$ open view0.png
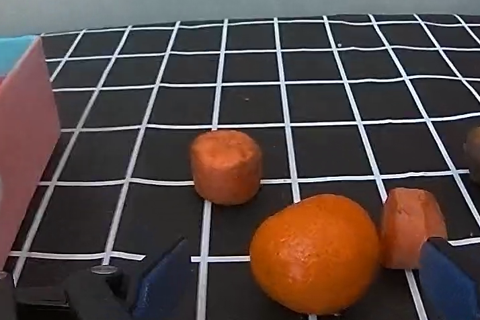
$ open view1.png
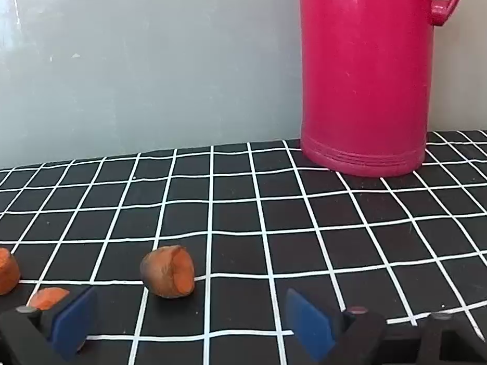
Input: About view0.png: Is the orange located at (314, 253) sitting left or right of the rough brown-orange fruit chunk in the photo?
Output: left
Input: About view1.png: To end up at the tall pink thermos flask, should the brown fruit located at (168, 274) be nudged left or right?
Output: right
